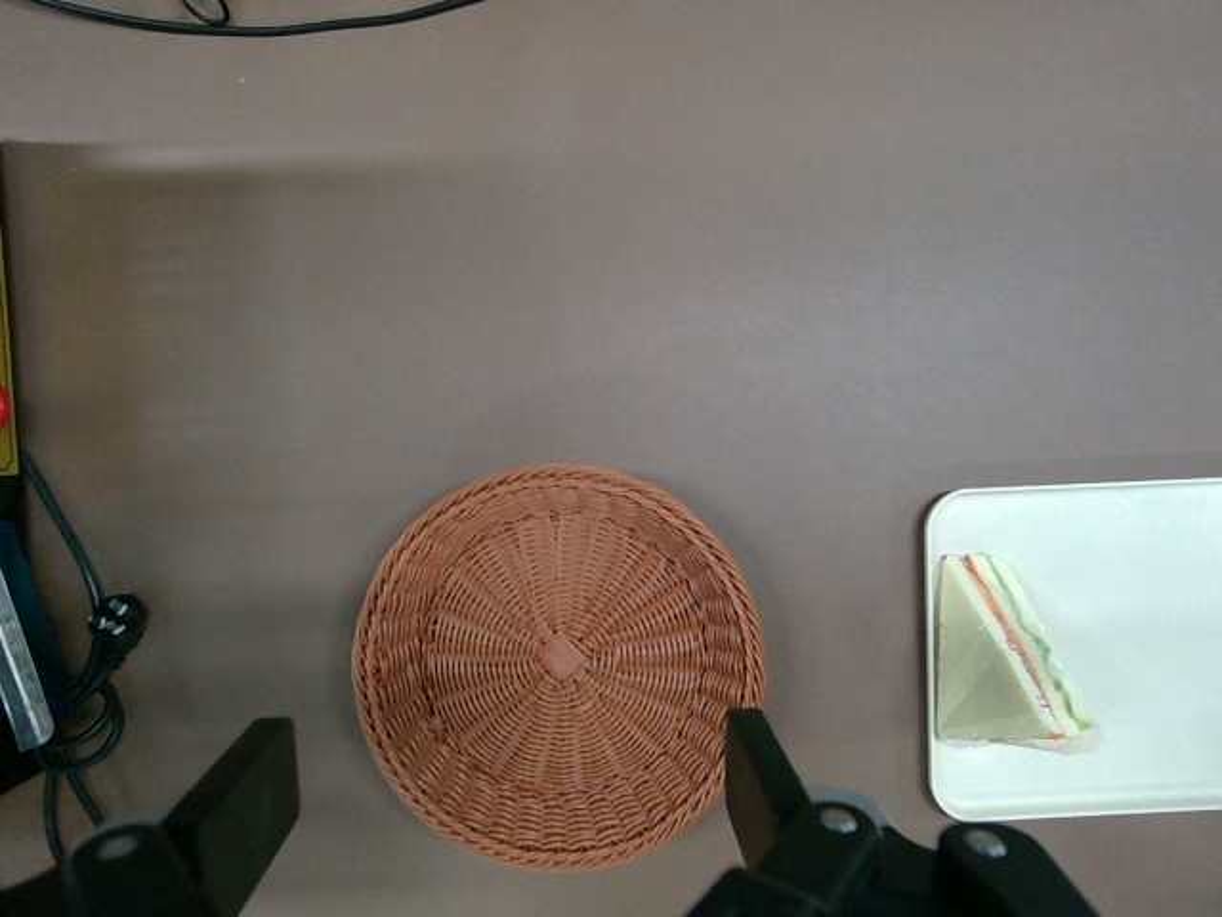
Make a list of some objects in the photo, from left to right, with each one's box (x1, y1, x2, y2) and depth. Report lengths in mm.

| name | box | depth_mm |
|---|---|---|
| round wicker basket | [353, 464, 764, 871] | 567 |
| white rectangular tray | [924, 480, 1222, 820] | 587 |
| sandwich | [936, 554, 1092, 743] | 550 |

